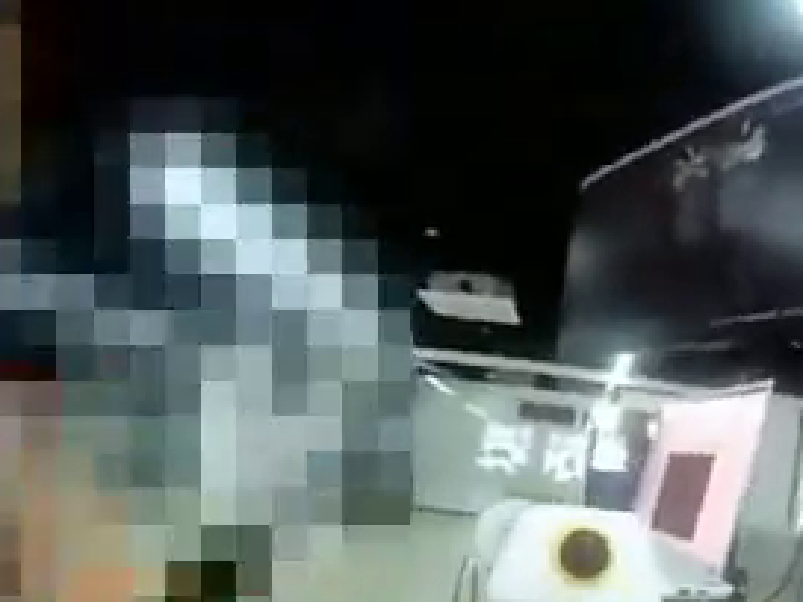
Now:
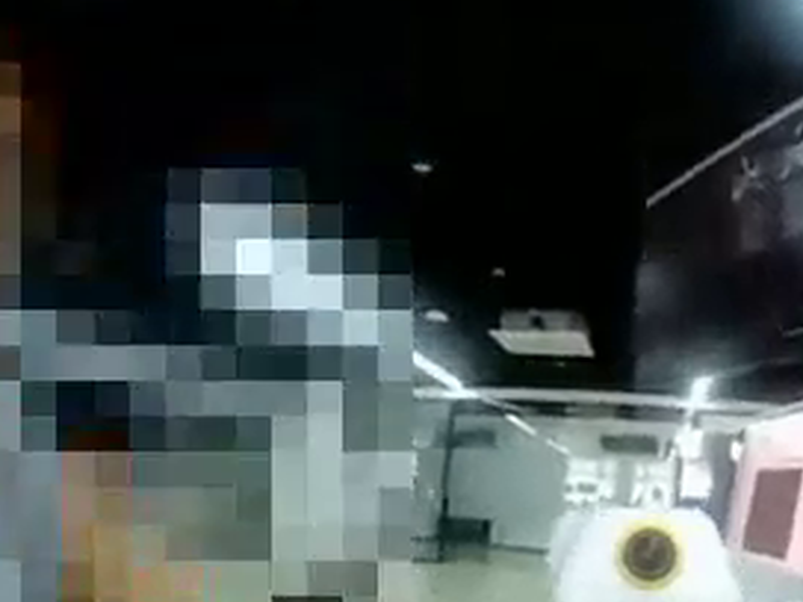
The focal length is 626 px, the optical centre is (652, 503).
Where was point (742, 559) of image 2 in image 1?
[655, 544]
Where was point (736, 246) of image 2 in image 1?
[672, 232]
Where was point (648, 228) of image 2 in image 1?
[582, 206]
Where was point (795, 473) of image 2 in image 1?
[708, 459]
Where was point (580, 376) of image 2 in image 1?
[503, 342]
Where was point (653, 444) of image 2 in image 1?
[570, 415]
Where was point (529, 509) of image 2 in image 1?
[441, 470]
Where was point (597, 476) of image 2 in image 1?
[513, 443]
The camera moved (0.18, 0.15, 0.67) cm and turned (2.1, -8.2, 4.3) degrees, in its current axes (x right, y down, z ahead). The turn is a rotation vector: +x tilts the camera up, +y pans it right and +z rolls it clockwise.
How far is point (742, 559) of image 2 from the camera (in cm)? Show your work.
Same point in image 1: (655, 544)
Lens distortion: small
Corrected for the turn = (655, 544) rotated by (-2.1, 8.2, -4.3) degrees = (749, 564)
Disparity in x = 749 - 742 = 7 px, too small to triangulate
Estimated depth: about 90.2 cm
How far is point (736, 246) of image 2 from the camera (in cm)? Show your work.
Same point in image 1: (672, 232)
Lens distortion: too large to triangulate
Estimated depth: about 80.3 cm
